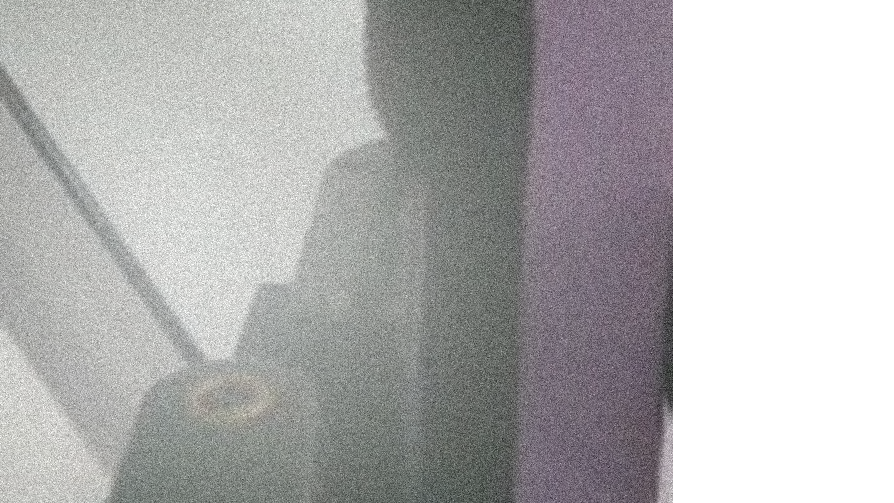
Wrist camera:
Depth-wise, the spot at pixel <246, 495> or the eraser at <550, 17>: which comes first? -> The spot at pixel <246, 495>
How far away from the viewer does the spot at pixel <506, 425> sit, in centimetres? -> Around 9.8 centimetres
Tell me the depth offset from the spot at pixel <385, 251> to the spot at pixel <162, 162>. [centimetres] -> Around 11.4 centimetres
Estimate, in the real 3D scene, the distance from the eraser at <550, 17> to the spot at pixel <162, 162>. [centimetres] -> Around 11.9 centimetres
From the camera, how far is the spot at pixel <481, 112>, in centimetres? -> Around 9.2 centimetres
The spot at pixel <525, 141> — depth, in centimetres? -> Around 9.1 centimetres
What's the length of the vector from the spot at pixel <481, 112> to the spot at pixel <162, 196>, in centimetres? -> Around 11.4 centimetres
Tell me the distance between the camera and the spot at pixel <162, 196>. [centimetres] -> Around 19.7 centimetres
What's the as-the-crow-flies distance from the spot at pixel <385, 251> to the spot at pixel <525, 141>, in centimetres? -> Around 1.8 centimetres
